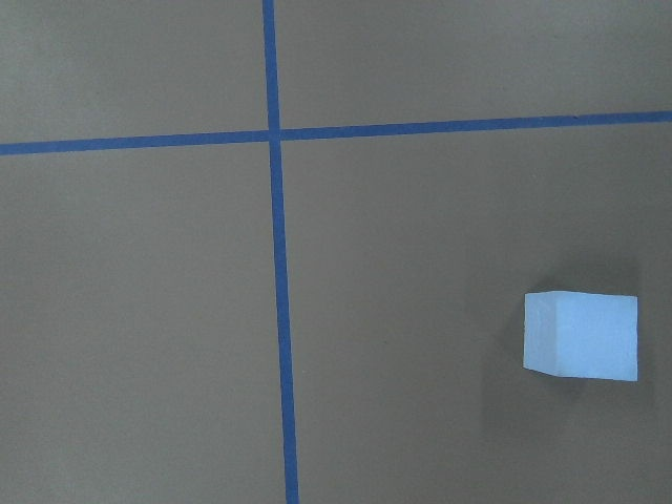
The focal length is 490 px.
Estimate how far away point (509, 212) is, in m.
0.420
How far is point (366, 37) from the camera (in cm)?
43.5
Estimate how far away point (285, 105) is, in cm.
42.7
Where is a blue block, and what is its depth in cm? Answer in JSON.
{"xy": [580, 333], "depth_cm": 34.6}
